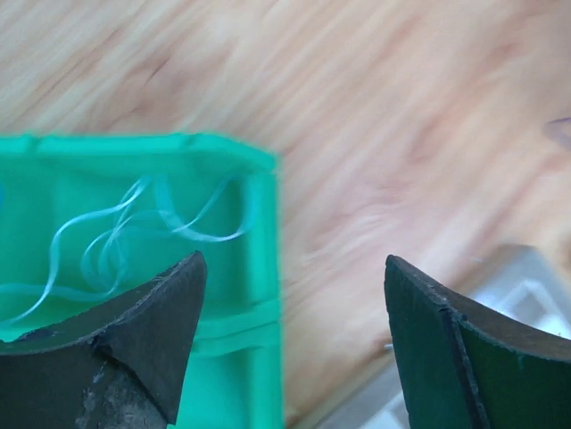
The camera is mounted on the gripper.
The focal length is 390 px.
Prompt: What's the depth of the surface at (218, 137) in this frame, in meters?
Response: 0.239 m

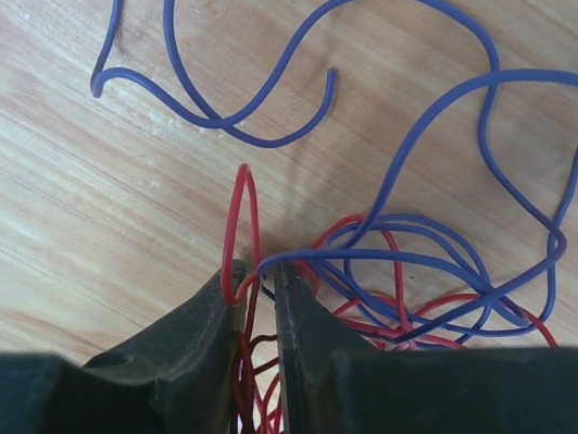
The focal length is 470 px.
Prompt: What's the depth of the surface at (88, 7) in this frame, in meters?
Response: 0.113 m

